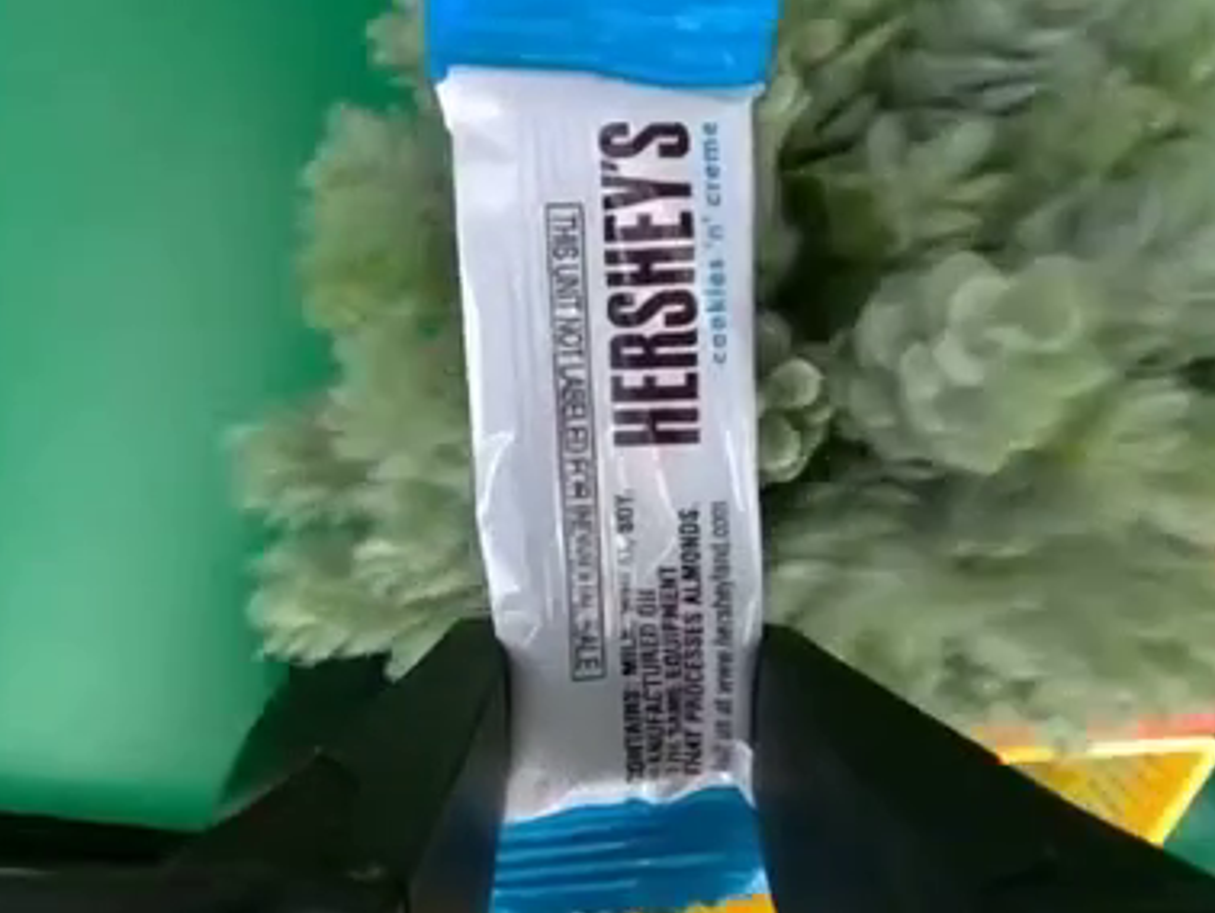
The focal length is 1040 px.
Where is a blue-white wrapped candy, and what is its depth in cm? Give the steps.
Position in the image: (615, 400)
Endpoints: (470, 430), (756, 430)
Size in the image = 756 - 470 = 286 px
Physical size: about 2.6 cm
Distance from the camera = focal length * physical size / size in the image = 1040 * 2.6 / 286 = 9.5 cm
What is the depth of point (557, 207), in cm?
9.2
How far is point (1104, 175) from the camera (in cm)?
10.9
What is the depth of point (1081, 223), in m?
0.108
